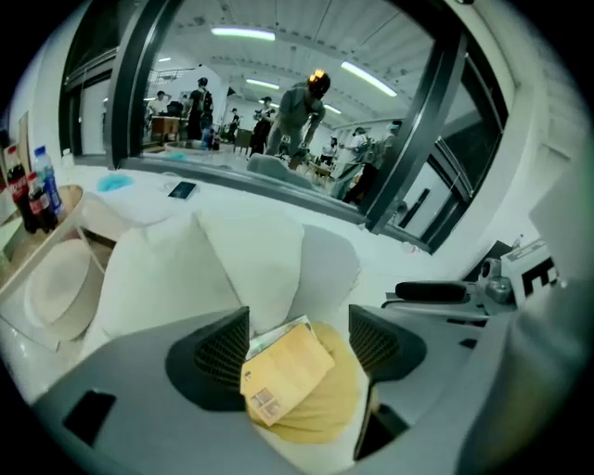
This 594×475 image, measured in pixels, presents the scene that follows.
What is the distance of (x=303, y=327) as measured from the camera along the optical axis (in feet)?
1.173

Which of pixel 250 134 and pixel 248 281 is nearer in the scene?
pixel 248 281

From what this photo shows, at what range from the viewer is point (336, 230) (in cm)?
67.8

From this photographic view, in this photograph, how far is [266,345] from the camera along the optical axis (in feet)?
1.019

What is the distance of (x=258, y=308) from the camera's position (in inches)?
11.90

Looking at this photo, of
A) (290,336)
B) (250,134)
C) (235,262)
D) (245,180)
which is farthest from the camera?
(250,134)

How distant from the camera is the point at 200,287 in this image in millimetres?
195

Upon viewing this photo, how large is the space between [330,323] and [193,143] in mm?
1711

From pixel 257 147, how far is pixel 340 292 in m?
3.843

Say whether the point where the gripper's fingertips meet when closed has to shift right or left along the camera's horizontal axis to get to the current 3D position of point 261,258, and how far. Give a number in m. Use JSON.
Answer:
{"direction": "left", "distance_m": 0.078}

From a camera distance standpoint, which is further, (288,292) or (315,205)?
(315,205)

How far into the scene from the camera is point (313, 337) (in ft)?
1.144

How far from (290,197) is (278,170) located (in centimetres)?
48.7

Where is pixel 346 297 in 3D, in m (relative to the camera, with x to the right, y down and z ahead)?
(0.170, 0.195, 0.433)

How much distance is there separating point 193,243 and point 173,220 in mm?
55

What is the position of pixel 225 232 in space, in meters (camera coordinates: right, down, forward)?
(-0.127, -0.013, 0.238)

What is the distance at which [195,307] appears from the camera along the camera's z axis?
0.179m

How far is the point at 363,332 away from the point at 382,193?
0.909 meters

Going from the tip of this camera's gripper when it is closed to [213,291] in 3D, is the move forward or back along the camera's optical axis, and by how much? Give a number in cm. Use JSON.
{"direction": "forward", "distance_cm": 10.5}

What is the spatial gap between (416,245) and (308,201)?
1109 mm

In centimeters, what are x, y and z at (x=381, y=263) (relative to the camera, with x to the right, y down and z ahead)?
(41.9, 12.0, 61.2)

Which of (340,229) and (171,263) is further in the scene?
(340,229)

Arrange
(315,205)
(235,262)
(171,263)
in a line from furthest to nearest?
(315,205)
(235,262)
(171,263)

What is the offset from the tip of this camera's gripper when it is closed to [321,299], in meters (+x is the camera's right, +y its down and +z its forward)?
(0.070, 0.129, 0.292)

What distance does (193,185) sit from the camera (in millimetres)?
512

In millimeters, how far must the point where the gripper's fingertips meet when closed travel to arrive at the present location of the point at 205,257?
191

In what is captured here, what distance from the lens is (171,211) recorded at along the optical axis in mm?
367
